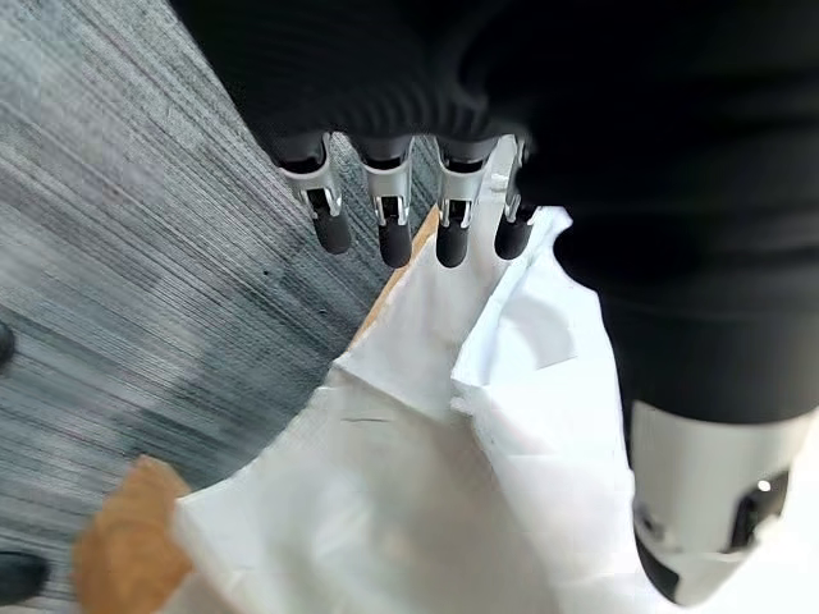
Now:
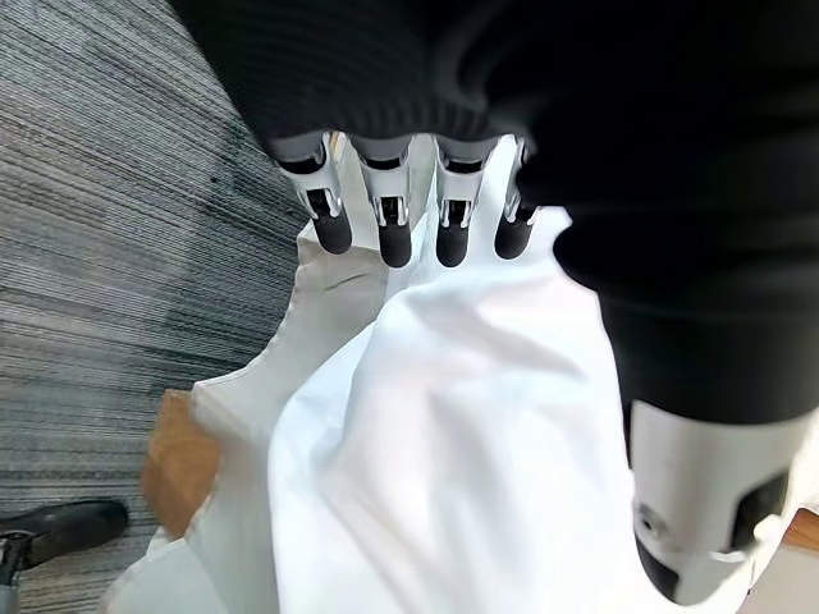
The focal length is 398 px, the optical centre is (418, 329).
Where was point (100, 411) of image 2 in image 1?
[67, 462]
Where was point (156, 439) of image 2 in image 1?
[111, 507]
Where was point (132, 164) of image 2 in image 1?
[200, 245]
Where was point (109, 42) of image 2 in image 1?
[223, 145]
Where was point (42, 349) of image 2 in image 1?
[43, 389]
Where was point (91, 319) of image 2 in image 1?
[102, 370]
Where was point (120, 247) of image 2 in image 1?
[158, 311]
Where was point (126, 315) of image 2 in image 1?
[135, 373]
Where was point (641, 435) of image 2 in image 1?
on the gripper
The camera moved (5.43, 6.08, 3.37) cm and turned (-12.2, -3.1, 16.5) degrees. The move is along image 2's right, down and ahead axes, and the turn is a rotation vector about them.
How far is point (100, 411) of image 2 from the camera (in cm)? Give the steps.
Match in image 1: (67, 462)
Lens distortion: small
Without the rotation = (67, 462) rotated by (12.2, 3.1, -16.5) degrees = (159, 450)
Disparity in x = 159 − 100 = 59 px
Pixels from centre = 159 − 418 = -259 px
Depth = (focal length × move right − pixels from centre × move ahead) / disparity = (398 × 5.43 − (-259) × 3.37) / 59 = (2161.14 − (-872.83)) / 59 = 3033.97 / 59 = 51.4 cm
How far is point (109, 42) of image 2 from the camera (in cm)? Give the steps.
Match in image 1: (223, 145)
Lens distortion: small
Without the rotation = (223, 145) rotated by (12.2, 3.1, -16.5) degrees = (168, 108)
Disparity in y = 108 − 42 = 66 px
Pixels from centre = 108 − 329 = -221 px
Depth = (focal length × move down − pixels from centre × move ahead) / disparity = (398 × 6.08 − (-221) × 3.37) / 66 = (2419.84 − (-744.77)) / 66 = 3164.61 / 66 = 47.9 cm
